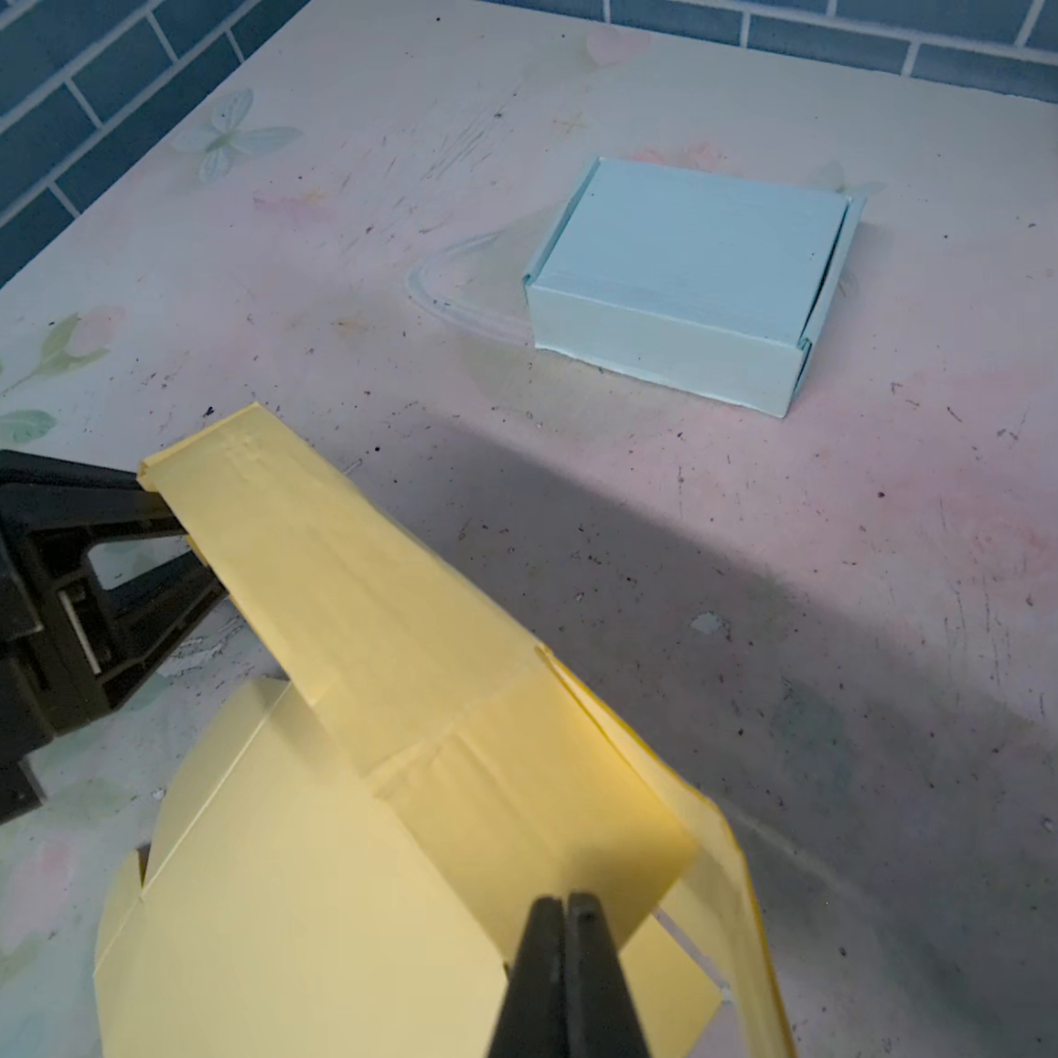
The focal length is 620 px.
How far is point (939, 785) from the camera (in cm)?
24.9
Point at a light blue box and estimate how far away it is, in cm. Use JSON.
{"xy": [686, 268], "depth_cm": 32.5}
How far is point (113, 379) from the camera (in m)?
0.412
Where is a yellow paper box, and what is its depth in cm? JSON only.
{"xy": [393, 794], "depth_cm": 11.3}
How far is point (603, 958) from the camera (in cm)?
7.9
